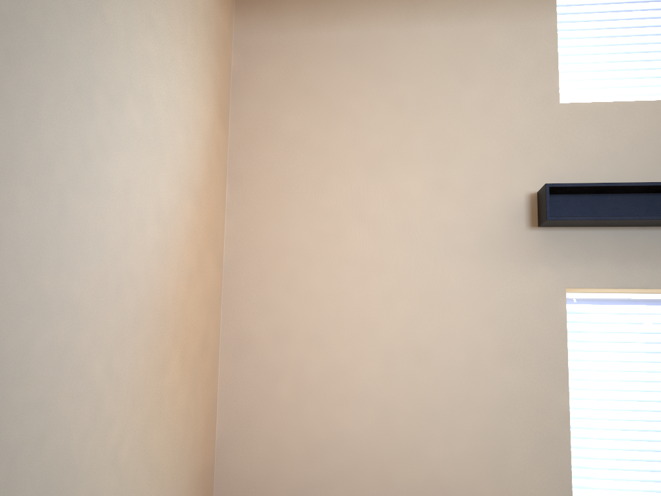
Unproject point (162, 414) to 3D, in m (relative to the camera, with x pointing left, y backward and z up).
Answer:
(0.80, -2.73, -0.72)

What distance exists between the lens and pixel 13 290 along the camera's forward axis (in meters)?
1.68

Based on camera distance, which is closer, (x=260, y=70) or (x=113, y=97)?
(x=113, y=97)

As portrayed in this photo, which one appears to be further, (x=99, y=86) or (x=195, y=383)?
(x=195, y=383)

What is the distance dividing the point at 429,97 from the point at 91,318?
8.14 ft

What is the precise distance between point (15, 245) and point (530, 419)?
2.81 m

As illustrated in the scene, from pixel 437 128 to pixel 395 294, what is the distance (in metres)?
1.08

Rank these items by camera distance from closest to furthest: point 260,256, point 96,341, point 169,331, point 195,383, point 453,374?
point 96,341 → point 169,331 → point 195,383 → point 453,374 → point 260,256

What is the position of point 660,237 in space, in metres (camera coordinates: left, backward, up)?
(-1.93, -3.35, 0.15)

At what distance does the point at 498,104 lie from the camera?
11.7 ft

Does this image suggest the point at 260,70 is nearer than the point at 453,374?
No

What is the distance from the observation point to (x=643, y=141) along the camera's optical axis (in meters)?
3.43

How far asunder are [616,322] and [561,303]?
556mm

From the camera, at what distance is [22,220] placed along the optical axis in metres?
1.71

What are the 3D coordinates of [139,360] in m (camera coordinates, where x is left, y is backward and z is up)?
(0.83, -2.48, -0.42)

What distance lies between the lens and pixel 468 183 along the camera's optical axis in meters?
3.52

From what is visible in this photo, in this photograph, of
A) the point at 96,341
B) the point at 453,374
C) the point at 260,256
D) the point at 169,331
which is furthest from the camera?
the point at 260,256

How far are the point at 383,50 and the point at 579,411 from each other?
2627 millimetres

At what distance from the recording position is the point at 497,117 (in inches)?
140

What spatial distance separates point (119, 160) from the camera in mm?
2300

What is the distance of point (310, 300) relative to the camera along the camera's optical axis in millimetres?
3552

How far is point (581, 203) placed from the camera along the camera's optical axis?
3397 millimetres

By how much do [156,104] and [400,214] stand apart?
5.23ft
